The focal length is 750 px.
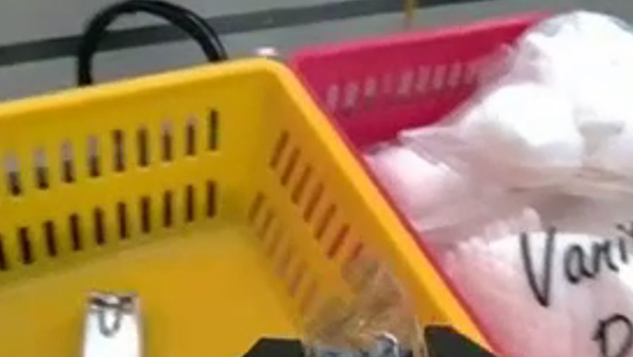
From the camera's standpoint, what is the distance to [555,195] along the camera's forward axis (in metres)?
0.193

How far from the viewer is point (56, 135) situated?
0.190 metres

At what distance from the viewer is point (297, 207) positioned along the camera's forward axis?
0.211m

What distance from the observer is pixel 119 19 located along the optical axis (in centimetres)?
145.8

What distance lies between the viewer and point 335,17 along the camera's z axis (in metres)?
1.884

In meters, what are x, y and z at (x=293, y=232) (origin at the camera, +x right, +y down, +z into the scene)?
(-0.007, 0.016, 0.215)

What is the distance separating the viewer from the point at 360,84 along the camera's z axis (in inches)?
9.31

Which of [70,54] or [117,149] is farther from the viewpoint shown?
[70,54]

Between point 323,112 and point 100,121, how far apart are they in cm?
5.9

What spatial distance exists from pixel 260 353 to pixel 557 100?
12.4 cm

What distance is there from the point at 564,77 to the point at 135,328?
12.8 cm

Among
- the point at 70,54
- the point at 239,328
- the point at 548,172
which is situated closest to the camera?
the point at 548,172

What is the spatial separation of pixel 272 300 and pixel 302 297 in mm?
13

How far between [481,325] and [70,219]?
0.378ft

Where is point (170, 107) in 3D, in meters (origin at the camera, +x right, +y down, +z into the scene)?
(-0.039, -0.019, 0.202)

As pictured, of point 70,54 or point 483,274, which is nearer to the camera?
point 483,274

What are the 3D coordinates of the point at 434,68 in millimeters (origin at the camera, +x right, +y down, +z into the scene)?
(38, -36, 249)

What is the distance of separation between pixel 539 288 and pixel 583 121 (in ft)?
0.139

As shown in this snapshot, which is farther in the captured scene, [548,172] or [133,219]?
[133,219]

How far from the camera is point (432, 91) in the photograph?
252 millimetres

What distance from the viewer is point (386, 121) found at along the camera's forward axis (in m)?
0.249

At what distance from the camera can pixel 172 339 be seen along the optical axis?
207mm

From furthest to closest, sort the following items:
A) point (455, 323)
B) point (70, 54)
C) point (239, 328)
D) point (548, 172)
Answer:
point (70, 54), point (239, 328), point (548, 172), point (455, 323)
